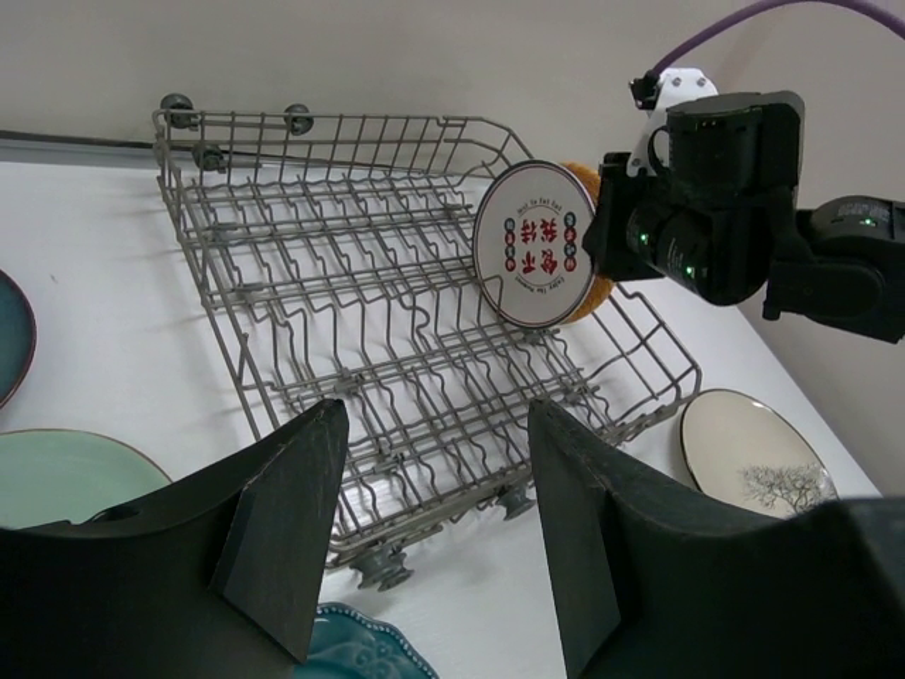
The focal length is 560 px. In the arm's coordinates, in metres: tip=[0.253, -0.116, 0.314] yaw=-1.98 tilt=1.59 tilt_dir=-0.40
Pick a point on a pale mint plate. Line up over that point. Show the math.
Pale mint plate: at (61, 474)
Spot straight below the gripper: (290, 649)
Error right in the picture ≈ -0.176 m
Error up in the picture ≈ 0.092 m
Picture right, in the arm's axes = (cos(yaw), sin(yaw)) = (cos(-1.98), sin(-1.98)) = (-0.398, -0.917)
Picture up, in the arm's axes = (-sin(yaw), cos(yaw)) = (0.917, -0.398)
Move = error right × picture right + error up × picture up = -0.176 × (-0.398, -0.917) + 0.092 × (0.917, -0.398) = (0.154, 0.125) m
New position = tip + move = (0.253, -0.116) + (0.154, 0.125) = (0.407, 0.009) m
Distance to move = √(0.154² + 0.125²) = 0.198 m
Lined up already (within 0.02 m)? 0.198 ≥ 0.02, so no
